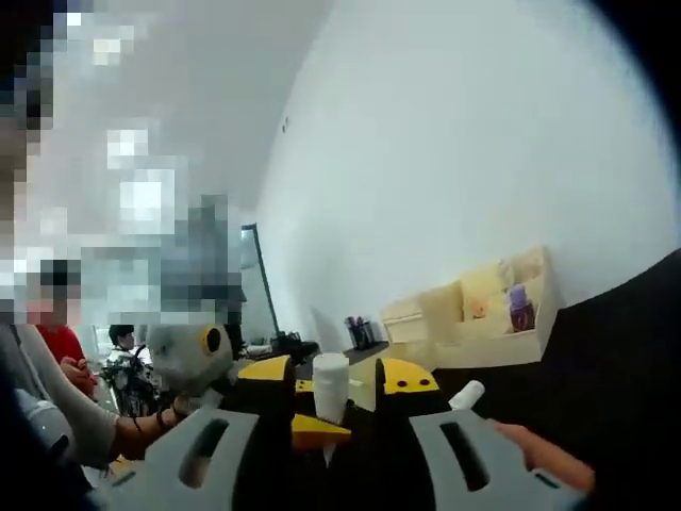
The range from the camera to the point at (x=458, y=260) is 0.522m.
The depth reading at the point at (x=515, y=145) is 0.326m.
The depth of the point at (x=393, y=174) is 0.678m.
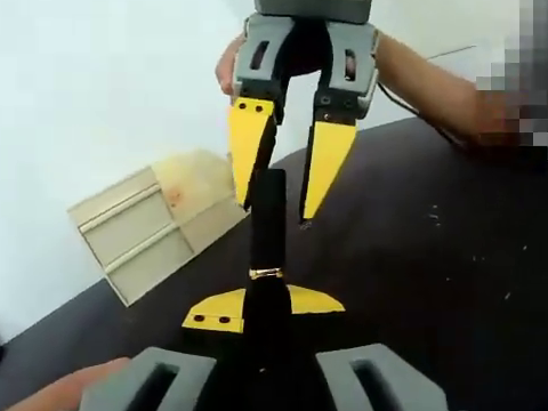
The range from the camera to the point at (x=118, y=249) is 0.259m.
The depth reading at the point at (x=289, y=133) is 0.856m.
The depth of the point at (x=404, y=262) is 0.167m.
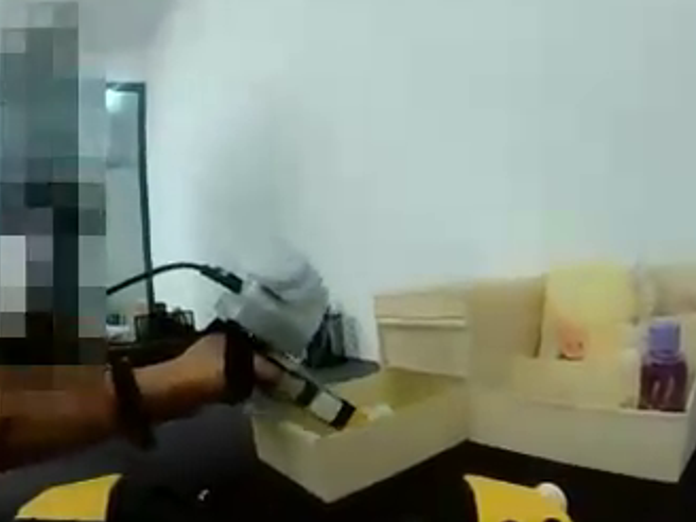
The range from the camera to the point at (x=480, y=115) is 0.606m.
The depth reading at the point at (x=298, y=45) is 0.995m.
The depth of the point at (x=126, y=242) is 2.510m.
